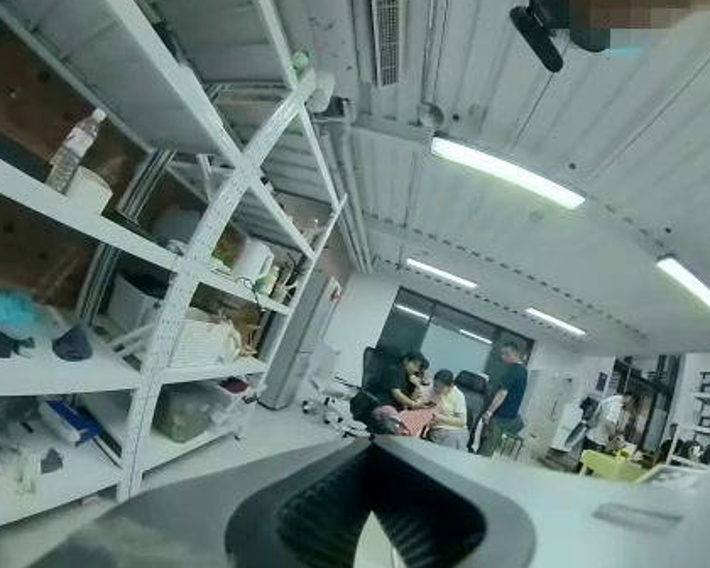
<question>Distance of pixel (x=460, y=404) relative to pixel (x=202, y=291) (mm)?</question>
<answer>2228 millimeters</answer>
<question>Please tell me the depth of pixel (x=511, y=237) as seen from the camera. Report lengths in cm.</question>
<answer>278 centimeters</answer>
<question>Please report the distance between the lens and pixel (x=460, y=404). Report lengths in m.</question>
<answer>1.96 meters</answer>
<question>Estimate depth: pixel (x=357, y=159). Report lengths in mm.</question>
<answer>2737 millimeters</answer>
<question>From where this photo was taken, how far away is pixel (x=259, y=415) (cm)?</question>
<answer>199 centimeters</answer>
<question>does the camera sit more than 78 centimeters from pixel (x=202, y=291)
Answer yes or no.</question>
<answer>Yes</answer>
